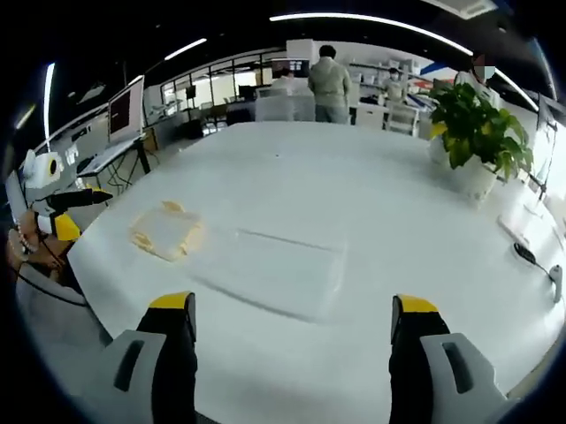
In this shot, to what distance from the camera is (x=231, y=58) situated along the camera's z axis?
3361 millimetres

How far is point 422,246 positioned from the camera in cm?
25.1

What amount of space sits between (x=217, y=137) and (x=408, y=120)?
9.770ft

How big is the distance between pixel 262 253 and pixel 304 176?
9.65 inches

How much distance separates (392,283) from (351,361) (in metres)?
0.12

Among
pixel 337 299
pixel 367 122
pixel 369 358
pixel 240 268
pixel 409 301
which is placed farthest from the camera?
pixel 367 122

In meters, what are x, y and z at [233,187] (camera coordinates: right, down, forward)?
(-0.128, -0.063, 0.414)

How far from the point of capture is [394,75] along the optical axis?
10.580ft

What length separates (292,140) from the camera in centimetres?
70.6

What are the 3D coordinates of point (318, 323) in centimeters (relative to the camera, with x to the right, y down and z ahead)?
(3.2, 11.9, 17.9)

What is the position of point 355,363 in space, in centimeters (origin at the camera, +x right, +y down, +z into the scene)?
(6.7, 15.1, 13.7)

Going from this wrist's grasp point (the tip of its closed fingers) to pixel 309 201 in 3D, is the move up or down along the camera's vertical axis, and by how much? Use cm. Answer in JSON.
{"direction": "up", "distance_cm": 8.1}

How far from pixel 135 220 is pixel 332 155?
585 mm

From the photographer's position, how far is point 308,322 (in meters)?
0.18

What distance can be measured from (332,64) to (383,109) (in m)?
1.32

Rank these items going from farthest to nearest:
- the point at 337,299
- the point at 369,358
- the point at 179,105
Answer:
the point at 179,105
the point at 337,299
the point at 369,358

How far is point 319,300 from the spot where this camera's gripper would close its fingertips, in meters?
0.09

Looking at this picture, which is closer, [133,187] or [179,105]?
[133,187]

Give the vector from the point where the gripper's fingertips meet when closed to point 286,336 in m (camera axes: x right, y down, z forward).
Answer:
(-0.015, 0.074, 0.041)

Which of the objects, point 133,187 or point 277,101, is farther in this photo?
point 277,101

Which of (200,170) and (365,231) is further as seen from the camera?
(200,170)

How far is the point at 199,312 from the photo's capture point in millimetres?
187

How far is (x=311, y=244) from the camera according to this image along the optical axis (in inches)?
10.73

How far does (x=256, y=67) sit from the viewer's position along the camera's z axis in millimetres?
3526

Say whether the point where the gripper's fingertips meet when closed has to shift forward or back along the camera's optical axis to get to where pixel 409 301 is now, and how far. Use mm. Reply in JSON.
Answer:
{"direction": "back", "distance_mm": 44}

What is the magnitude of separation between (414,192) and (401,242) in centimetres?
19.7

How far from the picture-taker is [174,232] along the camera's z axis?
11.75 inches
